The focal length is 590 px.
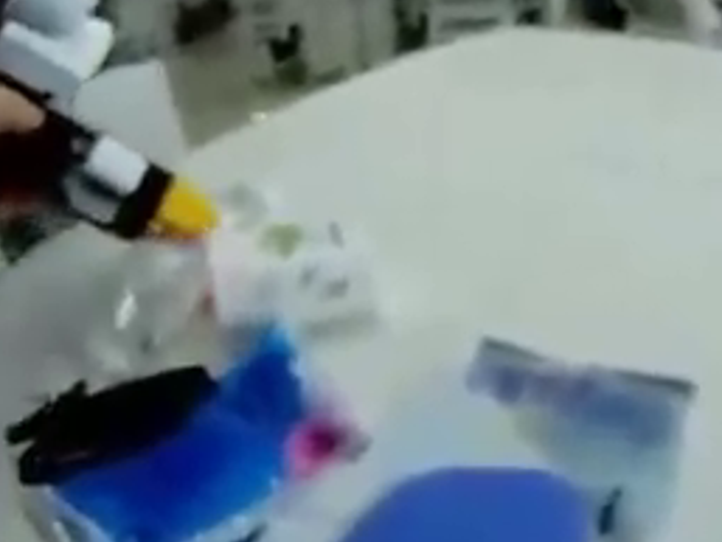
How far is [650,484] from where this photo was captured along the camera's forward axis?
0.180 meters

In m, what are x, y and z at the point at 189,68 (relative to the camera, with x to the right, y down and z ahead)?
(-1.500, -1.774, 4.797)

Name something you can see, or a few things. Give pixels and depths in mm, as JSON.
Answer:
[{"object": "white packet", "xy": [296, 282], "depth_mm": 296}, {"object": "bottle", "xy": [155, 301], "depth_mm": 387}]

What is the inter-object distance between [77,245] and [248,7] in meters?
4.818

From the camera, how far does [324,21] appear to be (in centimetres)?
386.2

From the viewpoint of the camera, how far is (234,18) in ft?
15.657

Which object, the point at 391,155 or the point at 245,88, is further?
the point at 245,88

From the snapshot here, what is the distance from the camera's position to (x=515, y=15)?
8.850 ft

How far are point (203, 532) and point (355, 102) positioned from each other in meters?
0.621

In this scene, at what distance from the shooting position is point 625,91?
24.97 inches

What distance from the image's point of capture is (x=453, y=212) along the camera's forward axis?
0.422 m

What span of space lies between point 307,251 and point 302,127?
0.429m

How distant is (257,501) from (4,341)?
1.057 feet

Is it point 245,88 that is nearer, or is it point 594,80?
point 594,80

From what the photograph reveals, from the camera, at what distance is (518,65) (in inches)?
31.25

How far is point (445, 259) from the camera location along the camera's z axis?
0.368 meters

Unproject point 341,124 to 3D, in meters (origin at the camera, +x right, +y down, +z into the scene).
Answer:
(-0.026, -0.168, 0.670)

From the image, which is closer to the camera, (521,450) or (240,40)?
(521,450)
